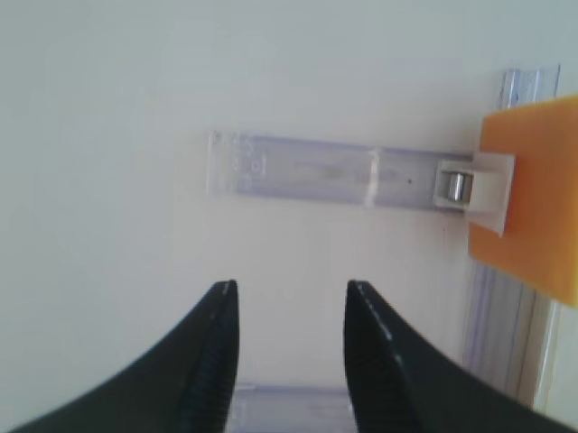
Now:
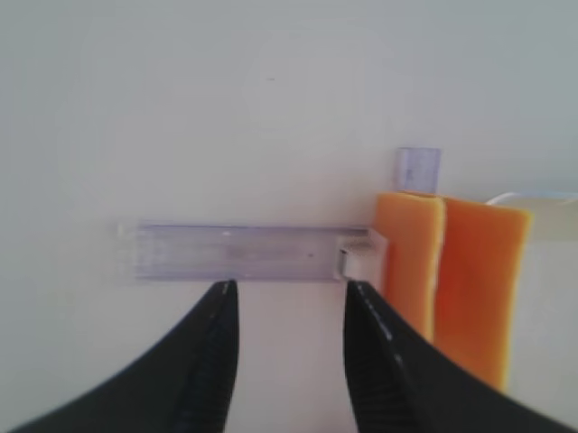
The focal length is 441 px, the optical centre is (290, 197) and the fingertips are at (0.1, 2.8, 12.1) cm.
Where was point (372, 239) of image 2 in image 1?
[483, 162]
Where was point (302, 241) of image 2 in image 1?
[401, 164]
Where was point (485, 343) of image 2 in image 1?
out of view
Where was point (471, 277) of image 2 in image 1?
out of view
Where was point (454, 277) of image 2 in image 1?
out of view
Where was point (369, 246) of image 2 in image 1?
[481, 169]
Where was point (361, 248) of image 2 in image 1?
[474, 169]
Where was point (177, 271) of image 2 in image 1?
[275, 188]
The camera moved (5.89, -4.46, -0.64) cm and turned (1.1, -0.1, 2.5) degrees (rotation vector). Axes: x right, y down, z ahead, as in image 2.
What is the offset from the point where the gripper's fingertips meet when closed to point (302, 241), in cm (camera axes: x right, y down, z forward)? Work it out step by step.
Same point in image 1: (401, 164)
Lens distortion: small
Corrected for the turn = (401, 164) rotated by (-1.1, 0.1, -2.5) degrees = (400, 168)
Shift in x = 400 - 302 = 98 px
Pixels from centre = 400 - 290 = 110 px
Depth = (focal length * move right - pixels from centre * move ahead) / shift = (441 * 5.89 - 110 * (-0.64)) / 98 = (2597.49 - (-70.4)) / 98 = 2667.89 / 98 = 27.2 cm
Right of the camera = (x - centre x) * depth / focal length = (302 - 290) * 27.2 / 441 = 0.7 cm
Down from the camera = (y - centre y) * depth / focal length = (241 - 197) * 27.2 / 441 = 2.7 cm
From the fingertips = (right, down, depth) - fingertips = (0.7, 2.7, 27.2) - (0.1, 2.8, 12.1) = (0.6, -0.1, 15.1) cm
If I closed now, would that point be between the fingertips? no
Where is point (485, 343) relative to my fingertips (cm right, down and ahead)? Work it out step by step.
Same point in image 1: out of view, so can't triangulate
Estimated depth ≈ 19.1 cm
Right of the camera = (x - centre x) * depth / focal length = (485 - 290) * 19.1 / 441 = 8.4 cm
Down from the camera = (y - centre y) * depth / focal length = (343 - 197) * 19.1 / 441 = 6.3 cm
From the fingertips = (right, down, depth) - fingertips = (8.4, 6.3, 19.1) - (0.1, 2.8, 12.1) = (8.3, 3.5, 7.0) cm
If I closed now, would that point be between the fingertips? no
